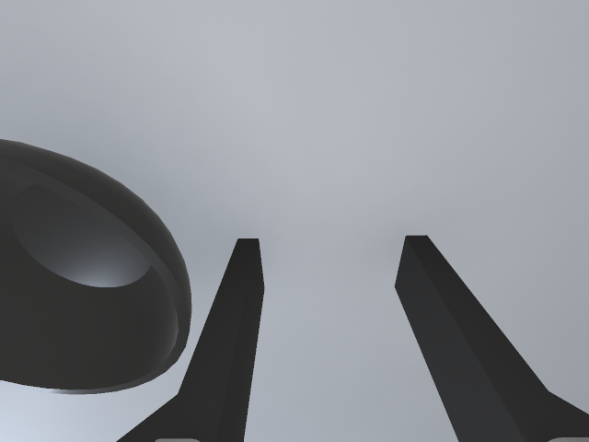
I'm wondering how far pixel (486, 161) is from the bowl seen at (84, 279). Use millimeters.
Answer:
It's about 145 mm.
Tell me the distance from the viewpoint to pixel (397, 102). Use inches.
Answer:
That's 3.0 in.
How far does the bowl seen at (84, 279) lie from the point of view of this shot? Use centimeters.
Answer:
Estimated at 10.3 cm.
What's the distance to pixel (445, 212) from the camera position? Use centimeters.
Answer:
9.5 cm or so.
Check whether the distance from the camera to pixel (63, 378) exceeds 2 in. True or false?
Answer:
true
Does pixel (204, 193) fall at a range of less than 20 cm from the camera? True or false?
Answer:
true
